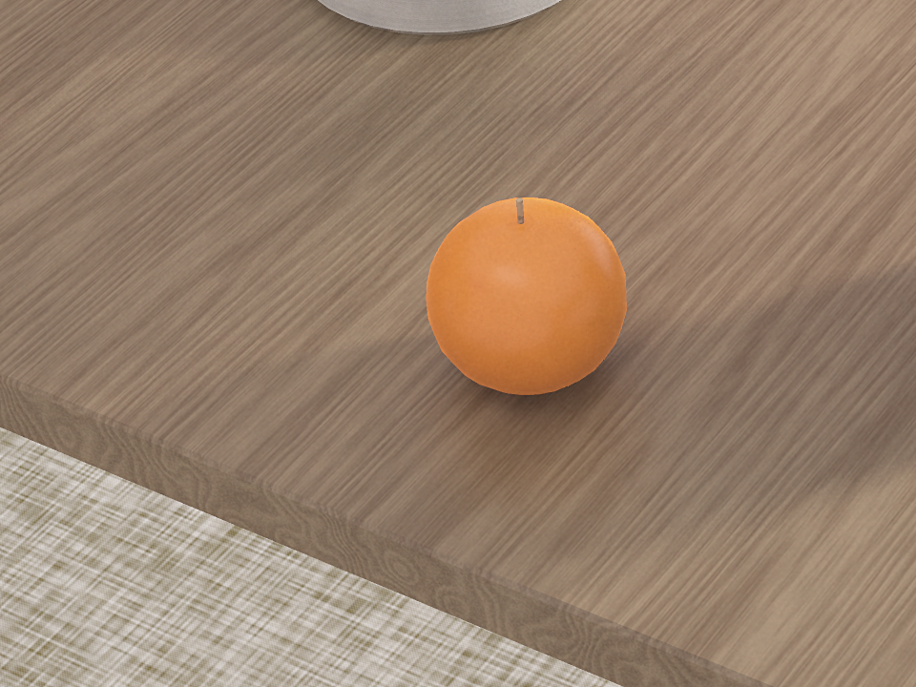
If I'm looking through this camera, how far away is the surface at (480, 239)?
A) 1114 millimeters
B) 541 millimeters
A
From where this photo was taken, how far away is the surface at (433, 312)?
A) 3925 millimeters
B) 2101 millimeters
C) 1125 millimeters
C
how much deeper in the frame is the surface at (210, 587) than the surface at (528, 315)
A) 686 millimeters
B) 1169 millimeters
B
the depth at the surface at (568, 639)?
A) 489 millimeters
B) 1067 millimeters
B
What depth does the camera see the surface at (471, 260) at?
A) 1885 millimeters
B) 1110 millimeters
B
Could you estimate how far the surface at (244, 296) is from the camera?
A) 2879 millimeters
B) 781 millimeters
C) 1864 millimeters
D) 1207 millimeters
D
